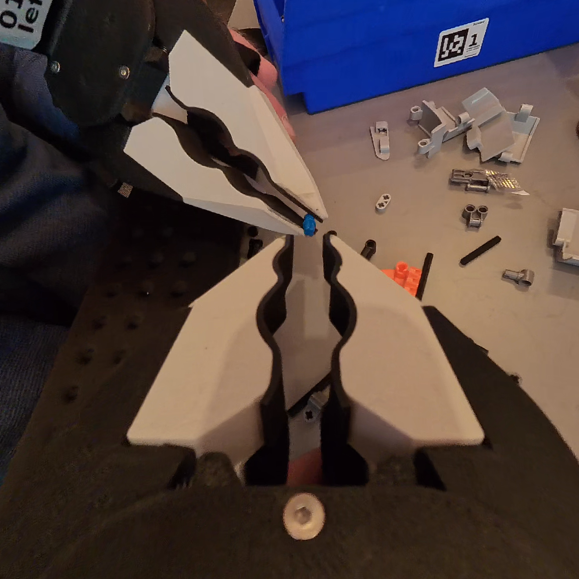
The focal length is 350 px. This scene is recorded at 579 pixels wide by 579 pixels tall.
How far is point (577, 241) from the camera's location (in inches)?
8.25

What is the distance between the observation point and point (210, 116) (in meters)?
0.157

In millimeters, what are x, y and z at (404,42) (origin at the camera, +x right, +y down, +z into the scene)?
(93, -198, 267)

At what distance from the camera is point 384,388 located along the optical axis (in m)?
0.073

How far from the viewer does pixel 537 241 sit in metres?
0.219

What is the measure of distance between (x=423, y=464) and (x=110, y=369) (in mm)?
195

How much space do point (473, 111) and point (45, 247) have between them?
0.328 metres

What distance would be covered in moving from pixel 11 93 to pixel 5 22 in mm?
188

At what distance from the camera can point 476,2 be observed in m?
0.247

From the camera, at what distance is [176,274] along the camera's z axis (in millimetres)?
234

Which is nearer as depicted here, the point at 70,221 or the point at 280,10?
the point at 70,221

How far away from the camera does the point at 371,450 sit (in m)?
0.072

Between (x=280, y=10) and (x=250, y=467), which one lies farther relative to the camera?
(x=280, y=10)

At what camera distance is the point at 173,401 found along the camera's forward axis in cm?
7.2

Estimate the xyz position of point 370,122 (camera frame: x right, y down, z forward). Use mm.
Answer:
(72, -146, 297)

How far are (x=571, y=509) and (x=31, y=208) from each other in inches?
12.14

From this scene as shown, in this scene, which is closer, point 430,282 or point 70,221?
point 430,282
